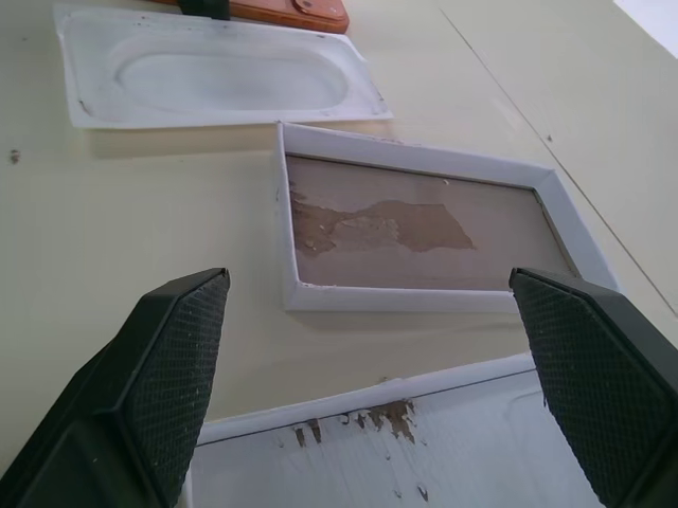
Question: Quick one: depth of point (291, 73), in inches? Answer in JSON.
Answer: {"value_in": 10.5}

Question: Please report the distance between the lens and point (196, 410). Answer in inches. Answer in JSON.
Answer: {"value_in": 3.1}

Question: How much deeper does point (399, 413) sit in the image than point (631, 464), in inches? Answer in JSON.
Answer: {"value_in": 4.0}

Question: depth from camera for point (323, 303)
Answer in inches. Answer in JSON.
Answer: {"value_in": 6.9}

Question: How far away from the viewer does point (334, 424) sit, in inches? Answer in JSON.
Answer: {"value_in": 6.0}

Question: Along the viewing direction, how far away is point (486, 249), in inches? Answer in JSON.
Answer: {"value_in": 9.1}

